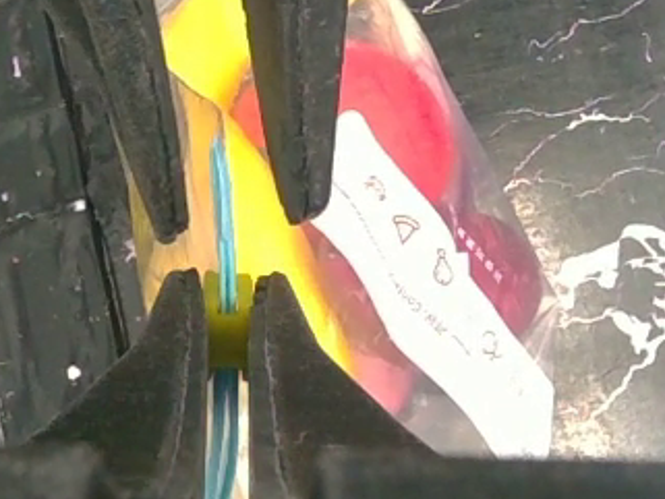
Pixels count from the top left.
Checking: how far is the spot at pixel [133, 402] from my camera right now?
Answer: 9.0 cm
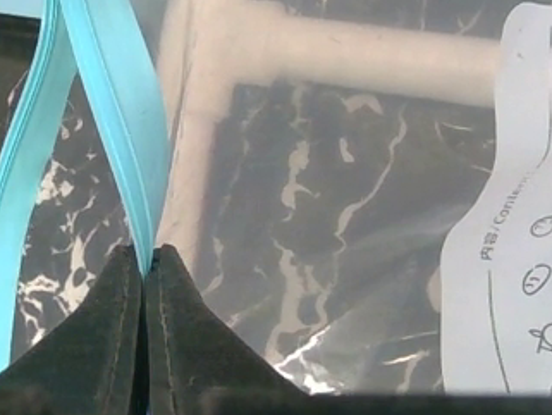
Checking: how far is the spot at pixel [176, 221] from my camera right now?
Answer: 31.6 cm
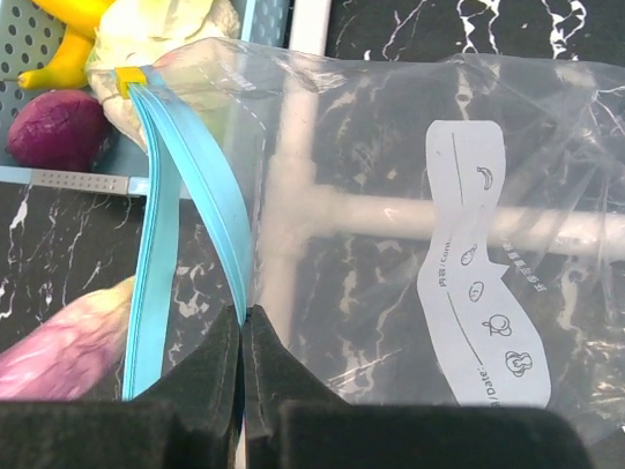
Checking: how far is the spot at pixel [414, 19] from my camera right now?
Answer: 35.8 cm
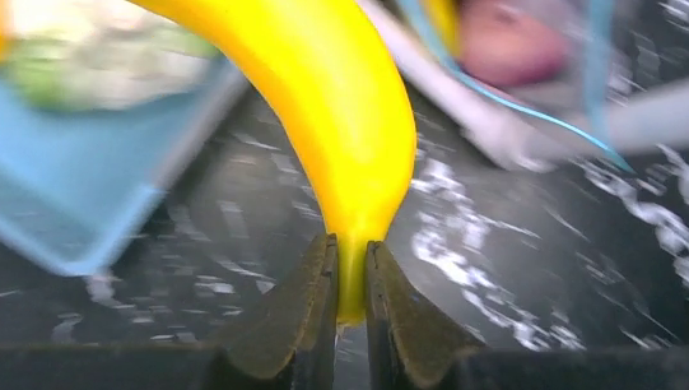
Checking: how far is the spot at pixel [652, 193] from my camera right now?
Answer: 42.8 cm
